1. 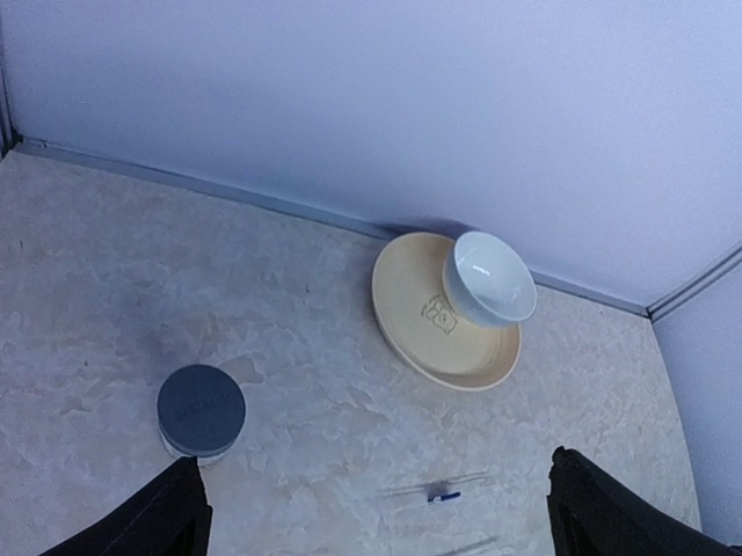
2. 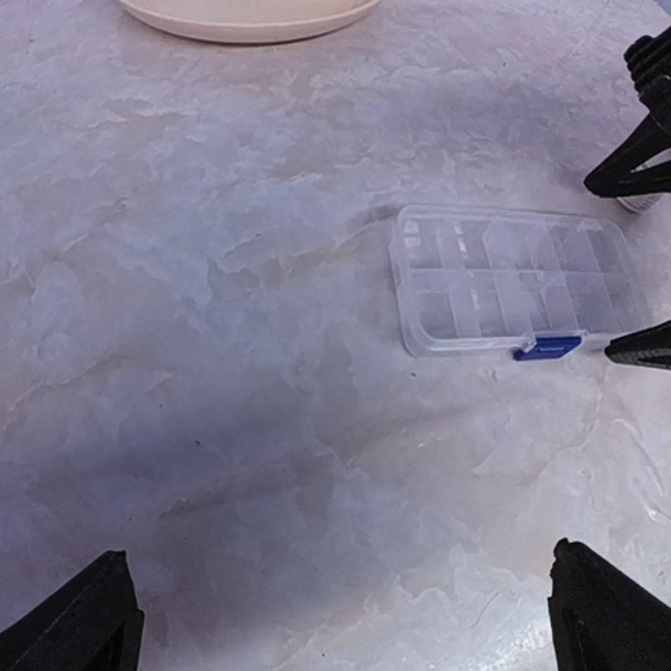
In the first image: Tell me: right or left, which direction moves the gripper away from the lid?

right

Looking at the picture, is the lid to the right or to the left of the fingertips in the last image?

right

